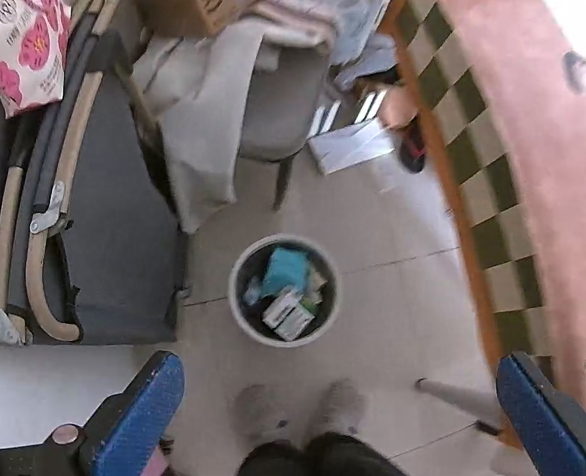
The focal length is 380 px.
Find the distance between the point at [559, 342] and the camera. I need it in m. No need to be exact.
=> approximately 0.39 m
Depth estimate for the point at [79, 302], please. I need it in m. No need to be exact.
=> approximately 0.46 m
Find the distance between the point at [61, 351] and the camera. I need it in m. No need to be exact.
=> approximately 0.52 m
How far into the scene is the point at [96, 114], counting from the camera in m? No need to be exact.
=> approximately 0.46 m
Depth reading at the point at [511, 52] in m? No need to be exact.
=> approximately 0.49 m
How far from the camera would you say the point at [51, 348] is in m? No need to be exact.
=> approximately 0.49 m
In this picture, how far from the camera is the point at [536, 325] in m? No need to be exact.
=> approximately 0.46 m
